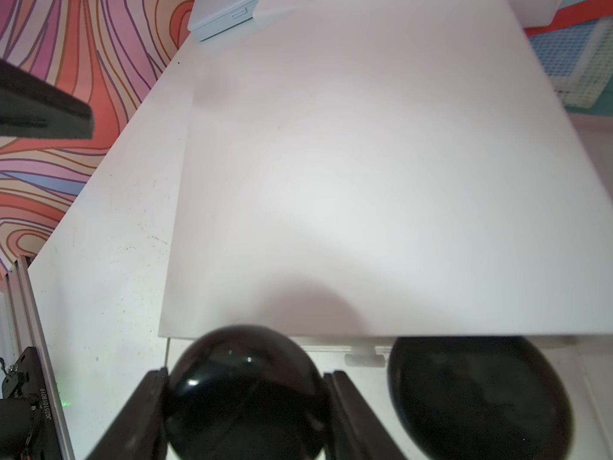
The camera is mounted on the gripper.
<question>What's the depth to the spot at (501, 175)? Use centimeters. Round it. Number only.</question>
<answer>10</answer>
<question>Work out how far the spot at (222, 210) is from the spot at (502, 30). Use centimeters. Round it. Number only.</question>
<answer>13</answer>
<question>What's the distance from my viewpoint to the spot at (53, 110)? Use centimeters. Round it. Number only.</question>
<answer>9</answer>
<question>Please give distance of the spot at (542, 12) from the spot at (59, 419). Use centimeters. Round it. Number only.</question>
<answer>57</answer>
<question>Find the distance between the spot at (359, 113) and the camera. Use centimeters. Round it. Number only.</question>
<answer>13</answer>
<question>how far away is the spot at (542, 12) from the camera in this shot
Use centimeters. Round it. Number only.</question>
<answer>22</answer>
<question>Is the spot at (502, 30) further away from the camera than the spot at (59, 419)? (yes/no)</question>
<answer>No.</answer>
